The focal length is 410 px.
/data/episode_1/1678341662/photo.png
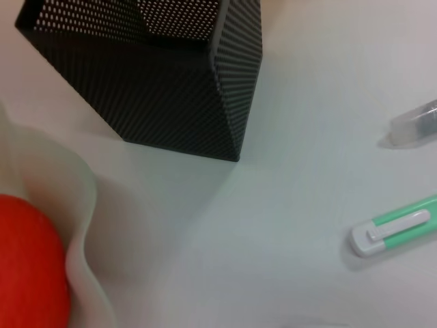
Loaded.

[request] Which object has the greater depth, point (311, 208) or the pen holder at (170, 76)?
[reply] Point (311, 208)
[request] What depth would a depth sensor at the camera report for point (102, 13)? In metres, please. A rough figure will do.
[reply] Approx. 0.20m
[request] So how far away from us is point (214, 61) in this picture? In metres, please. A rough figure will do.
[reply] Approx. 0.15m
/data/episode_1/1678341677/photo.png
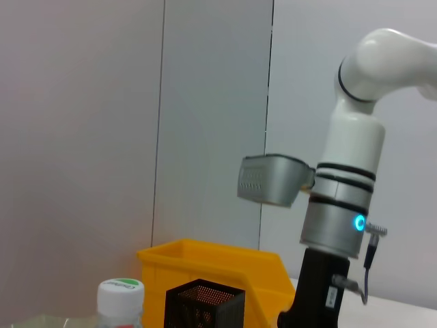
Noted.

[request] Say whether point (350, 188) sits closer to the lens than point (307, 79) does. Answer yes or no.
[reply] Yes
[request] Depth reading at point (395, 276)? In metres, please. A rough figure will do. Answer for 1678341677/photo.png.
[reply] Approx. 0.92m
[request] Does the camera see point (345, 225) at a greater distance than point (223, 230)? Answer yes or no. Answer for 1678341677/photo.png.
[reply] No
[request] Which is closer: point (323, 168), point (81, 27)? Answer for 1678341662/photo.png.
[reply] Point (81, 27)
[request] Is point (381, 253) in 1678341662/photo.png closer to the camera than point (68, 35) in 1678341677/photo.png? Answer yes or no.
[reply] Yes
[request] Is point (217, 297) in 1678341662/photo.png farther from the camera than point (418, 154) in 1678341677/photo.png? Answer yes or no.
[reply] No
